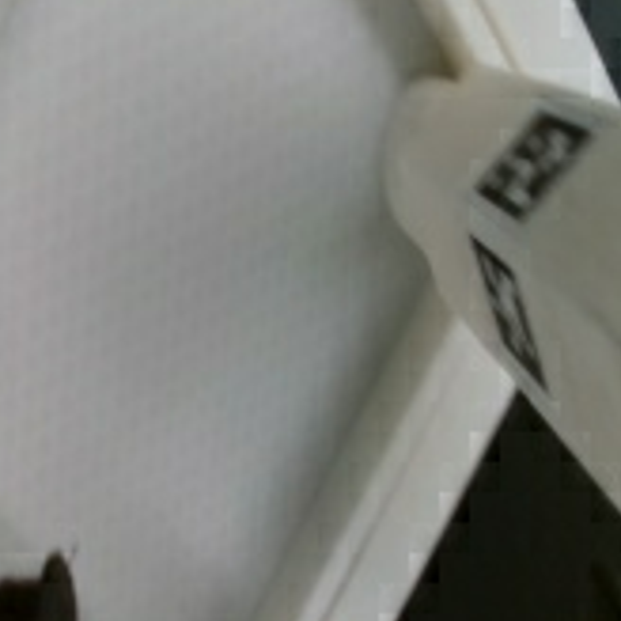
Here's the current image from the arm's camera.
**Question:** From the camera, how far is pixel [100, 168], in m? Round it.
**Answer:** Roughly 0.19 metres.

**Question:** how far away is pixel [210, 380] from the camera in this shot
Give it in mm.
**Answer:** The depth is 214 millimetres.

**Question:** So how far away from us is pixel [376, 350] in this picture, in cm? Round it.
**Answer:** Somewhere near 23 centimetres.

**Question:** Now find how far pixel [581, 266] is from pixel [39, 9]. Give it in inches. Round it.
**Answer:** I get 6 inches.

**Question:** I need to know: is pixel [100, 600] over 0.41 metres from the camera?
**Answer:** no

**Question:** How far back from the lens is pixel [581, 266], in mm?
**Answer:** About 113 millimetres.

